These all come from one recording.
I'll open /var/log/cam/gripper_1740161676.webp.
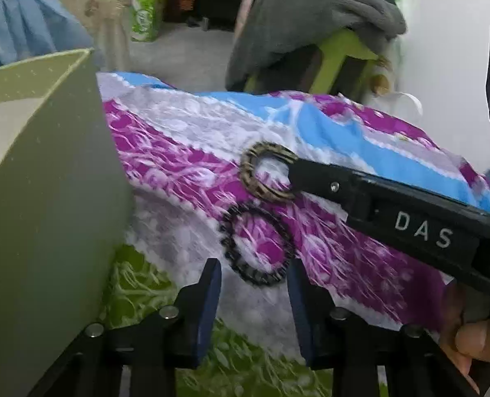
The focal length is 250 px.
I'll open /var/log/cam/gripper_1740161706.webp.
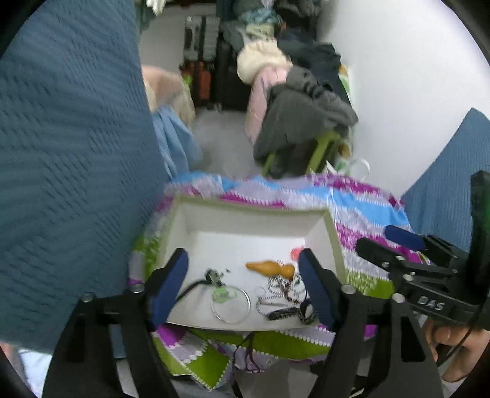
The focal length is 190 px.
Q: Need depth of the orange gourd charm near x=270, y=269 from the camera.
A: 30.3 centimeters
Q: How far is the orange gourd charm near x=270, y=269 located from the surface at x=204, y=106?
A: 153.9 centimeters
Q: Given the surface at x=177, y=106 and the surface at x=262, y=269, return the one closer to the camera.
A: the surface at x=262, y=269
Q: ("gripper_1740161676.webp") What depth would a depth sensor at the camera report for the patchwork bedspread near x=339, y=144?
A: 20.9 centimeters
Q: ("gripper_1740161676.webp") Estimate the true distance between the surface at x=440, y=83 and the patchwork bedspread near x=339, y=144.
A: 49.2 centimeters
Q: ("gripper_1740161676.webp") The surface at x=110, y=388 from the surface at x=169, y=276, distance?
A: 8.6 centimeters
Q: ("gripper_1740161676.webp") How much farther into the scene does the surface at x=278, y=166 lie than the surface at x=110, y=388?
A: 13.6 centimeters
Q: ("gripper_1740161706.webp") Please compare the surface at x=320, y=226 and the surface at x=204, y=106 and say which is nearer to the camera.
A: the surface at x=320, y=226
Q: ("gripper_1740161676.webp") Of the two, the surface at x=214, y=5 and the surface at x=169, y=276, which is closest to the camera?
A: the surface at x=169, y=276
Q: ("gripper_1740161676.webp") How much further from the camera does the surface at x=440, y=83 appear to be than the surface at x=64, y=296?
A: 34.3 centimeters
